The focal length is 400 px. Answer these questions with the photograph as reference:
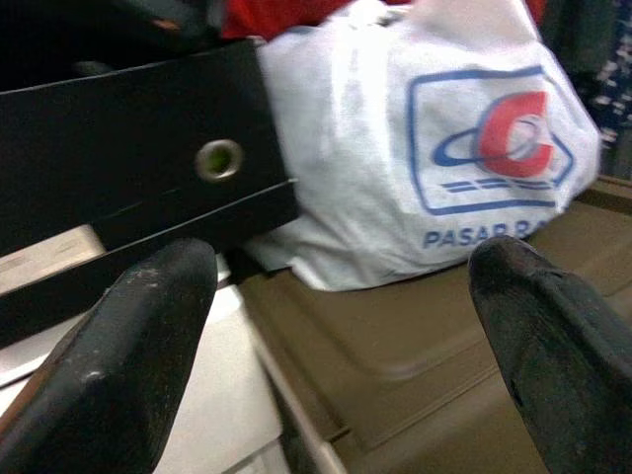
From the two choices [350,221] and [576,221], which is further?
[576,221]

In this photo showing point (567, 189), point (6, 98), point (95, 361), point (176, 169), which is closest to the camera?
point (95, 361)

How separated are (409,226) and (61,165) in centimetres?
22.4

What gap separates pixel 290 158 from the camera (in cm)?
30.6

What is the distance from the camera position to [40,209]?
0.221 meters

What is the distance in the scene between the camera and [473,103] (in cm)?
30.0

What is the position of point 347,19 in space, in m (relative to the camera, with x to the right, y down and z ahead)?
(0.023, -0.184, 0.339)

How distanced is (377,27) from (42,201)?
0.905 ft

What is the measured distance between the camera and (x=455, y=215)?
0.309m

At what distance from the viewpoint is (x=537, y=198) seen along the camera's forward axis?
31.9 cm

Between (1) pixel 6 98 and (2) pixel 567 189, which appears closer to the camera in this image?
(1) pixel 6 98

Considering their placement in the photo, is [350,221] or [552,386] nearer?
[552,386]

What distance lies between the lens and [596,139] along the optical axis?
363 mm

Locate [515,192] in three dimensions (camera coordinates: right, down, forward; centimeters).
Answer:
(15.5, -3.5, 31.7)

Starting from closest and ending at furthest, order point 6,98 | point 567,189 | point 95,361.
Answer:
point 95,361
point 6,98
point 567,189

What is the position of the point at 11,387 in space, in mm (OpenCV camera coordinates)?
(-197, 97, 255)

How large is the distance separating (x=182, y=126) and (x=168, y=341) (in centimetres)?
20.2

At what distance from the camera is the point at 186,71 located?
0.231m

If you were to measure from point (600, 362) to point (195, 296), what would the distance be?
0.232 ft

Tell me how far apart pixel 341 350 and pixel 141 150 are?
0.177m

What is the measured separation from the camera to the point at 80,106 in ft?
0.687

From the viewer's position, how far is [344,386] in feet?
0.789

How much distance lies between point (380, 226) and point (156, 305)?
0.243m
